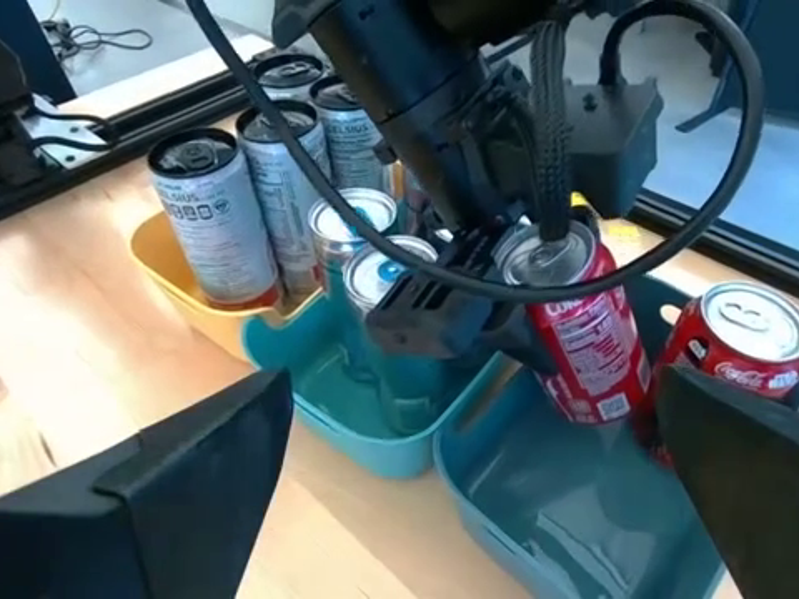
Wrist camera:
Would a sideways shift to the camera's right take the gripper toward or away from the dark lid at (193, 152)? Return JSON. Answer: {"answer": "away from"}
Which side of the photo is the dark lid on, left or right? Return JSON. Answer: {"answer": "left"}
